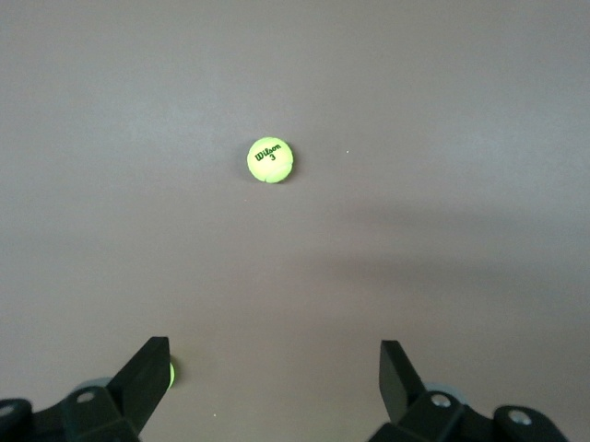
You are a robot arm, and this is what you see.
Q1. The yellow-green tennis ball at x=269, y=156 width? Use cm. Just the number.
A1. 6.7

